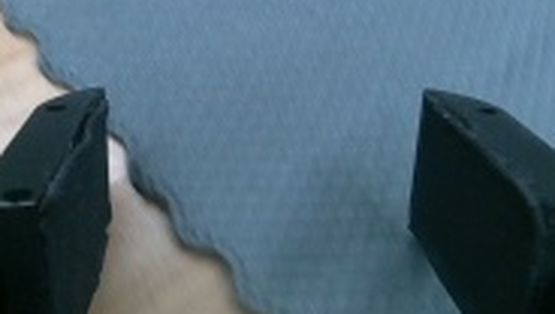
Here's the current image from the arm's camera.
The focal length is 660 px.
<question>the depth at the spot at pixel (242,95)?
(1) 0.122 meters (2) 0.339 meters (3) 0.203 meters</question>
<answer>(1) 0.122 meters</answer>
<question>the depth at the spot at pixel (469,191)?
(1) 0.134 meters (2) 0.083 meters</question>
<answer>(2) 0.083 meters</answer>
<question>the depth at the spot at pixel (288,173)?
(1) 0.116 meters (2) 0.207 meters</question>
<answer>(1) 0.116 meters</answer>
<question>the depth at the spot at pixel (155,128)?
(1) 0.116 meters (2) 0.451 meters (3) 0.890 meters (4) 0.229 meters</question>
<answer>(1) 0.116 meters</answer>
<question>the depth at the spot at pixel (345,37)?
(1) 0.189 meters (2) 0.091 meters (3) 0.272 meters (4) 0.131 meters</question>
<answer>(4) 0.131 meters</answer>
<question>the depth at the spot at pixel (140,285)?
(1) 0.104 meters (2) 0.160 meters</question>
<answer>(1) 0.104 meters</answer>
